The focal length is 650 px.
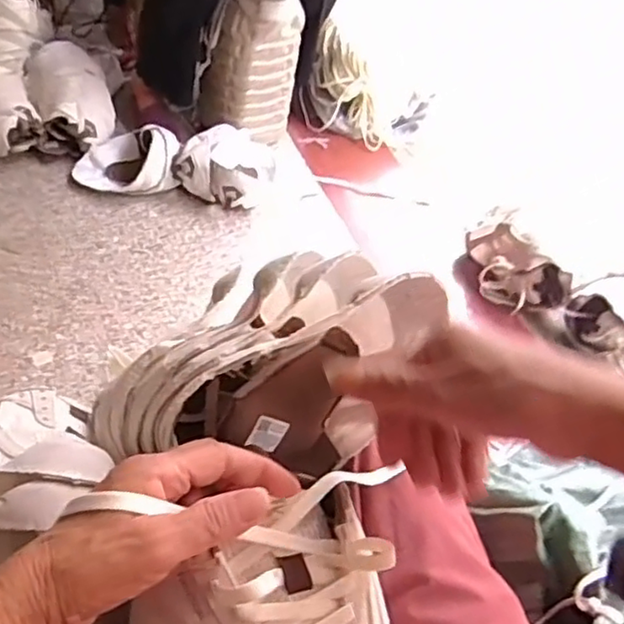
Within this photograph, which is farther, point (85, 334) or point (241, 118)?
point (241, 118)

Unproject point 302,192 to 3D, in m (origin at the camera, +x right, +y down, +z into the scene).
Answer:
(-0.027, -0.260, 1.470)

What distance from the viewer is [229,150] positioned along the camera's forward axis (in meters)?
1.38

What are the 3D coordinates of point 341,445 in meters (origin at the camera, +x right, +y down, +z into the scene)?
(0.020, 0.098, 0.480)

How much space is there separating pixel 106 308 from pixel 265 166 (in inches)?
19.71

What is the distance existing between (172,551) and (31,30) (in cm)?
137.1

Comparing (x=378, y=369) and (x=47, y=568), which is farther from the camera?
(x=378, y=369)

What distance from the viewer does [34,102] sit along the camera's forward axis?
4.509 feet

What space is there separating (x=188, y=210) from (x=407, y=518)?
100.3cm

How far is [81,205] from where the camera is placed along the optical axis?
1293mm

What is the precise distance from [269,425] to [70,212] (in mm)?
980

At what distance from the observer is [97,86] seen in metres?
1.44

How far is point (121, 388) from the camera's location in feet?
1.50

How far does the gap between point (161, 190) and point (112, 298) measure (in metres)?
0.31

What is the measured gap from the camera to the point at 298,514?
0.36 m

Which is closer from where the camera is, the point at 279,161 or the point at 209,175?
the point at 209,175

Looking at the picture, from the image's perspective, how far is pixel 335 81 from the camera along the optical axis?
1576mm

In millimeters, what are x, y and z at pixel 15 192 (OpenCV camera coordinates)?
(-605, -245, 1290)

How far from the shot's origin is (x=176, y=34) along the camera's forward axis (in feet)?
4.56

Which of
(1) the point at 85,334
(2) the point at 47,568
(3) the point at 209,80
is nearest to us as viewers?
(2) the point at 47,568

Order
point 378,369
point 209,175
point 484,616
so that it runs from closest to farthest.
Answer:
1. point 378,369
2. point 484,616
3. point 209,175

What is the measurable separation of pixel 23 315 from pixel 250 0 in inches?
28.94

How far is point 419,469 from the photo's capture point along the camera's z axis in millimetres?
357
